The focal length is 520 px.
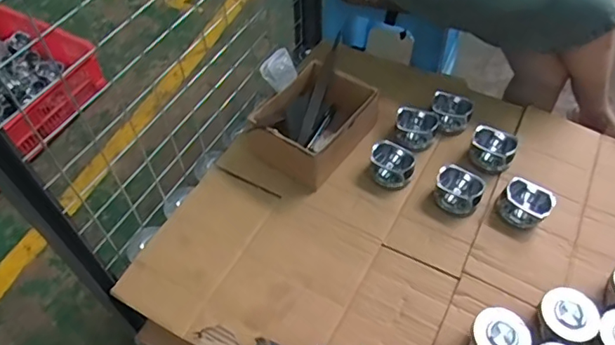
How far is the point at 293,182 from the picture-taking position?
895 millimetres

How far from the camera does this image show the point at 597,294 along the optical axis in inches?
30.35

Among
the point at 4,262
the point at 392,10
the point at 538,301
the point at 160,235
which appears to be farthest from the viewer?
the point at 4,262

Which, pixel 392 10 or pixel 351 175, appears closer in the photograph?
pixel 351 175

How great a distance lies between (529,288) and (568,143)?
0.971 ft

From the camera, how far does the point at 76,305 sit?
1.141 metres

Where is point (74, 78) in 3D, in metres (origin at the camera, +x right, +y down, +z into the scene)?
(-0.631, -0.256, 1.409)

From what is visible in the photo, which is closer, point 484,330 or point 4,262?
point 484,330

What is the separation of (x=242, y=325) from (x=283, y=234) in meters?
0.157

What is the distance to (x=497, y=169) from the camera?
2.931ft

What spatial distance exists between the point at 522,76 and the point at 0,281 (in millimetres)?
1212

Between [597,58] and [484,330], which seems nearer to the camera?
[484,330]

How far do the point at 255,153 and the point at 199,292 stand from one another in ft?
0.867

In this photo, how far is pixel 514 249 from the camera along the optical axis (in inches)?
32.21

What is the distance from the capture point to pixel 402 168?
0.879 m

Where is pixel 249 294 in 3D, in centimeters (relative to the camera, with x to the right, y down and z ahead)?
(-8.8, 18.5, 78.5)

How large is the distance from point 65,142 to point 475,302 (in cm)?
114.8

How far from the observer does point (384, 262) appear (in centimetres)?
81.3

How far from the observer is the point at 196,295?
0.780 meters

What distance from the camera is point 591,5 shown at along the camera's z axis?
2.677 feet

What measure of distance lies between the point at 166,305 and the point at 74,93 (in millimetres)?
864

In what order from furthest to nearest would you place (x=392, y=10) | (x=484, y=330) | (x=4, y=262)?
(x=4, y=262) → (x=392, y=10) → (x=484, y=330)

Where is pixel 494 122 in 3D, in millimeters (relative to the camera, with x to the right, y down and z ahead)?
(333, -89, 923)
